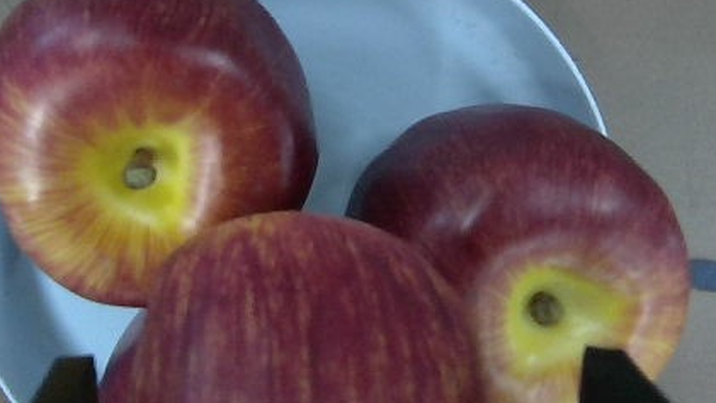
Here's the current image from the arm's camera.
The sideways and vertical offset from the gripper's axis to the apple @ 145,114 is 3.8 centimetres left and 5.2 centimetres up.
The end effector points straight at the plate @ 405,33 after shifting 2.4 centimetres right and 6.6 centimetres up.
Looking down the gripper's axis, the fingertips are behind the plate by 6.7 centimetres.
